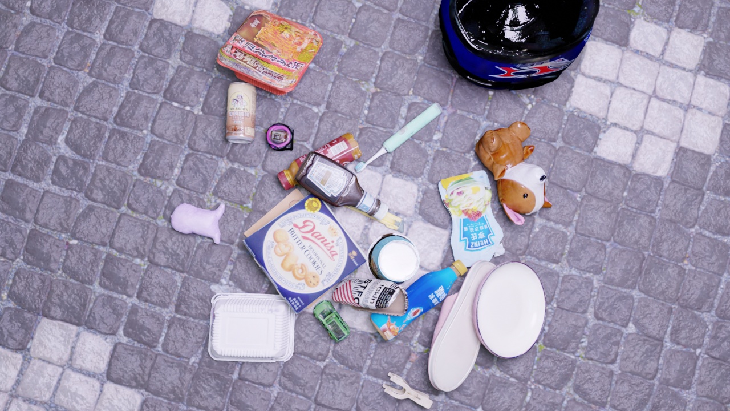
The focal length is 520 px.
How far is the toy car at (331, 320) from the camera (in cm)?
106.7
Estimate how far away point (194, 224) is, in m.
1.05
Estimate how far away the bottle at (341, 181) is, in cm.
104.6
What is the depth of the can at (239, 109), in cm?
108.1
